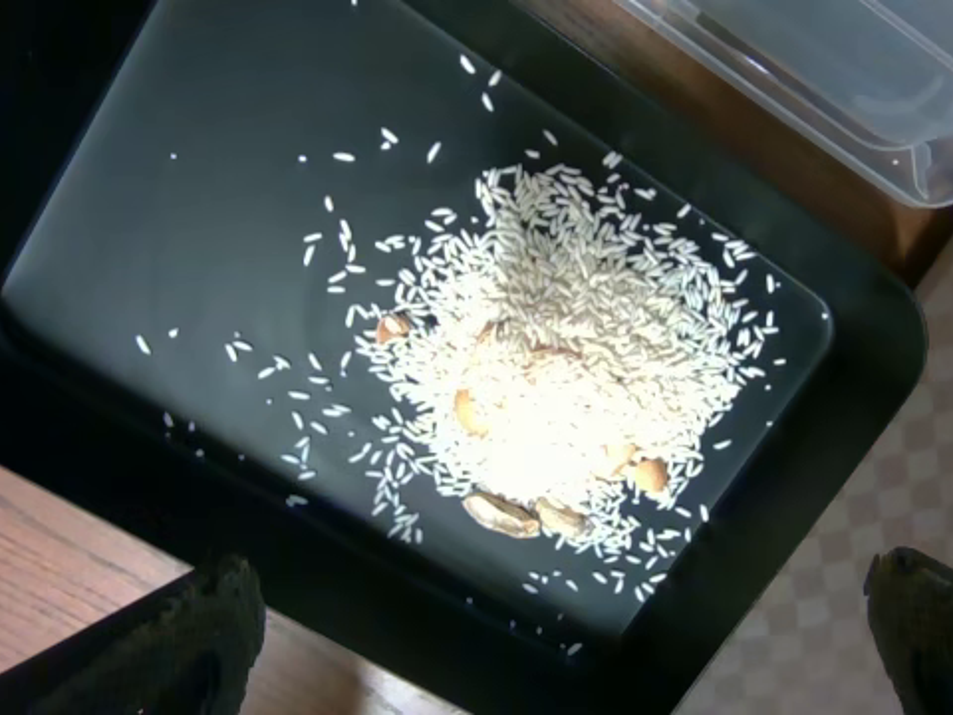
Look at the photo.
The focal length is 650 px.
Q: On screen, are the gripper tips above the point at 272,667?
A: yes
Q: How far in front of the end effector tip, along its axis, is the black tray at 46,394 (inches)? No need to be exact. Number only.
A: 4
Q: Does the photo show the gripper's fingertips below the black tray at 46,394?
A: yes
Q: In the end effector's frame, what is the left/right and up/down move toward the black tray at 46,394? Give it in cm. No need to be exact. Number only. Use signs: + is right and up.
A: [-17, -3]
